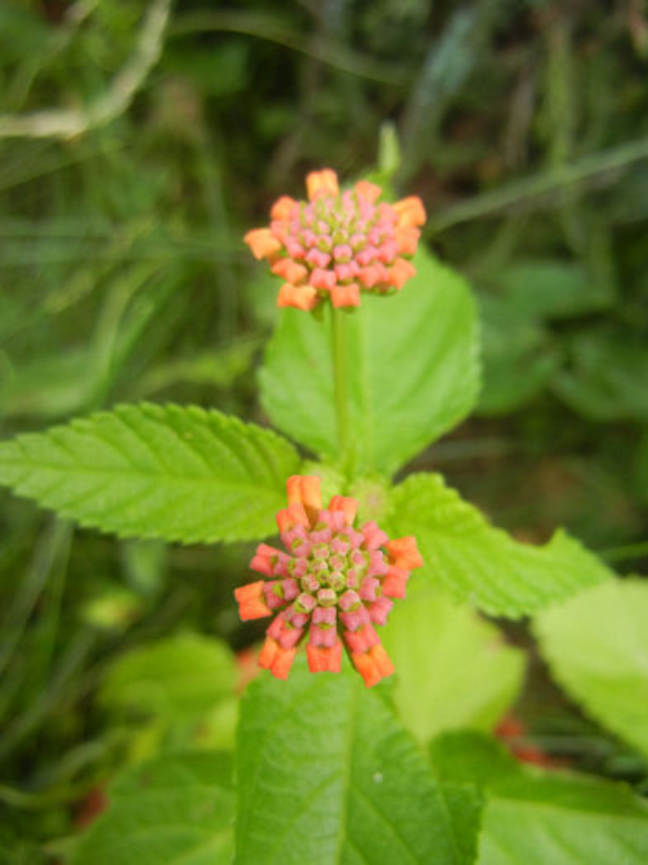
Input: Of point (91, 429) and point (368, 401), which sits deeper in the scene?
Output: Point (368, 401).
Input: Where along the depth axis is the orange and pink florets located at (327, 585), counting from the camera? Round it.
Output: 13 cm.
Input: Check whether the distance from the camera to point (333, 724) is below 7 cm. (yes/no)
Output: No.
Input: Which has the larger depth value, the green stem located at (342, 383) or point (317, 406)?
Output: Point (317, 406).
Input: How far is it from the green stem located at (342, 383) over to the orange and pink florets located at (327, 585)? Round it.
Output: 3 cm.
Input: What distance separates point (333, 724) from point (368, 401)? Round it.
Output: 6 cm.
